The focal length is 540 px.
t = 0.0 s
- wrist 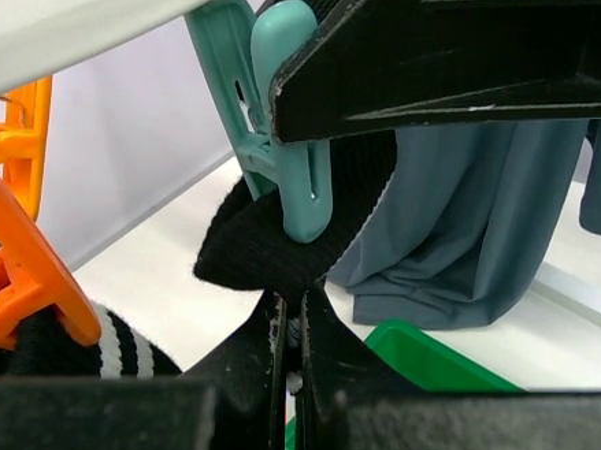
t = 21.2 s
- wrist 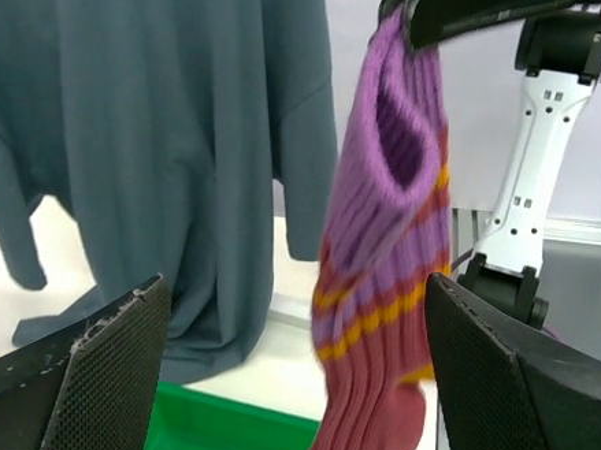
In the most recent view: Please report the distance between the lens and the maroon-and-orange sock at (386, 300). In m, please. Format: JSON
{"estimate_m": 0.156}
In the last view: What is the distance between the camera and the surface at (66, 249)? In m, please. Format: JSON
{"estimate_m": 0.808}
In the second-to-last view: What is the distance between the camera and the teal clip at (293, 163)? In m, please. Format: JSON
{"estimate_m": 0.110}
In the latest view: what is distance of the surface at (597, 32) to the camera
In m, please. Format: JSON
{"estimate_m": 0.474}
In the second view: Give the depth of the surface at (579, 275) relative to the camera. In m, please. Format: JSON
{"estimate_m": 0.741}
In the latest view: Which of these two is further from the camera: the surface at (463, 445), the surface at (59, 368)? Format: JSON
{"estimate": "surface at (463, 445)"}
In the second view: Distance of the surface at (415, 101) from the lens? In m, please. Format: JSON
{"estimate_m": 0.141}
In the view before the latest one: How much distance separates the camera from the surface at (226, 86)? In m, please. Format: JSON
{"estimate_m": 0.113}
